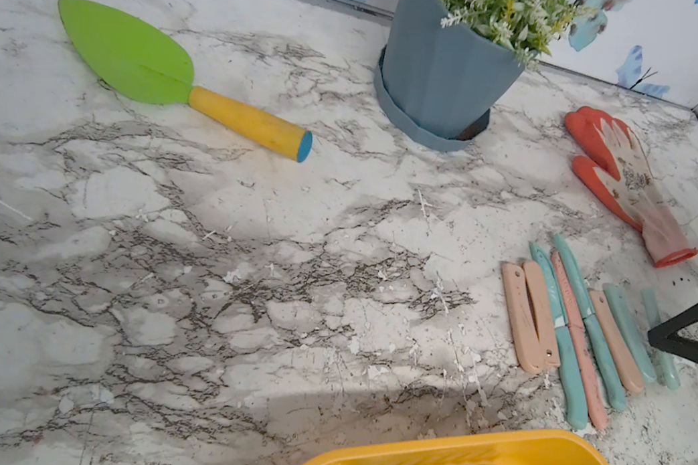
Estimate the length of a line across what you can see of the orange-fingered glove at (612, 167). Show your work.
Actual span ≈ 21.5 cm
Edges: (581, 108), (665, 266)
Apparent span = √((665 − 581)² + (266 − 108)²) = 179 px
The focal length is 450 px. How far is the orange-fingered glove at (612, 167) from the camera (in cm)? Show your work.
Distance = focal length × actual span ÷ apparent span = 450 × 21.5 ÷ 179 = 54.1 cm
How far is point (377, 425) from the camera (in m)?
0.32
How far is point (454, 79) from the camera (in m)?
0.39
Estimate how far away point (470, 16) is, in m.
0.35
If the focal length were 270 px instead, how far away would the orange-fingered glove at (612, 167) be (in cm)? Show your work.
Distance = focal length × actual span ÷ apparent span = 270 × 21.5 ÷ 179 = 32.4 cm
